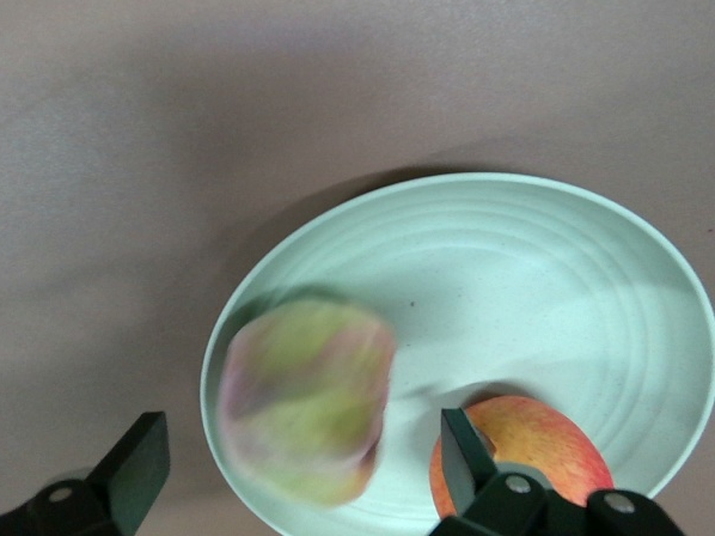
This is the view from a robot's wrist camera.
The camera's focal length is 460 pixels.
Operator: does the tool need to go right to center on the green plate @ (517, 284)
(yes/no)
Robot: Yes.
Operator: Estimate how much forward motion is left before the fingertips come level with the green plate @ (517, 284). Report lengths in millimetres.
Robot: 39
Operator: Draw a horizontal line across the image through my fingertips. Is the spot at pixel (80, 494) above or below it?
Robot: Below.
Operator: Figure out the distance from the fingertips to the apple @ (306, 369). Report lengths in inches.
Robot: 0.7
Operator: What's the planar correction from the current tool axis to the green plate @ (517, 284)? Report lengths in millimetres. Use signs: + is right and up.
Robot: 89, 41
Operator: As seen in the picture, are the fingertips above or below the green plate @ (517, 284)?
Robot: Below.
